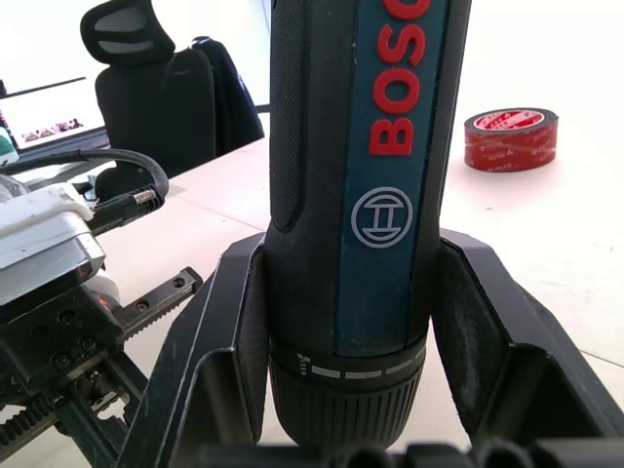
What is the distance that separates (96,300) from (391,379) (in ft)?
0.348

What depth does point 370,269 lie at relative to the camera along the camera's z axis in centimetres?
7.2

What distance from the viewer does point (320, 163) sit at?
0.067m

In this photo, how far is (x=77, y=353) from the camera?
0.131 meters

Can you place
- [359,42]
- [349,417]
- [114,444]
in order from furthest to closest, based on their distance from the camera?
[114,444] > [349,417] > [359,42]

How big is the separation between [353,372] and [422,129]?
0.050m

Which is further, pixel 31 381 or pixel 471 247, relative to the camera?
pixel 31 381

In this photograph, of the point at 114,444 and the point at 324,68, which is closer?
the point at 324,68

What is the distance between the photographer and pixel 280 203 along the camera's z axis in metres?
0.074

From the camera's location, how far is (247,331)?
6.5 cm

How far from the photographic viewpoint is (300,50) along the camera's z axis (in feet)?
0.208

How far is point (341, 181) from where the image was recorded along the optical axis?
0.067 meters

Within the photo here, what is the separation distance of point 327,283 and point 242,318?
0.72 inches

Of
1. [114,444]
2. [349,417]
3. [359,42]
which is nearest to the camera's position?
[359,42]

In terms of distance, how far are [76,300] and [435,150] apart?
12.5 centimetres

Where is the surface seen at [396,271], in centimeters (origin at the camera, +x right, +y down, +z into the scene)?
(1.6, 0.8, 7.3)

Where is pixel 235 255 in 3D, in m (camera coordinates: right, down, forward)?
(-0.015, 0.005, 0.078)

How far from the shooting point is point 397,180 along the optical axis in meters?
0.067

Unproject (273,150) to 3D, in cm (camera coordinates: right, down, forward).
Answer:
(-0.7, -1.5, 7.2)

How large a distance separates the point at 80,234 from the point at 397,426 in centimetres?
10.8

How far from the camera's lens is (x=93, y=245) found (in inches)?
4.80

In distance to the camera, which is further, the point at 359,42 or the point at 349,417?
the point at 349,417

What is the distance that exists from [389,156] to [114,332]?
11.8cm
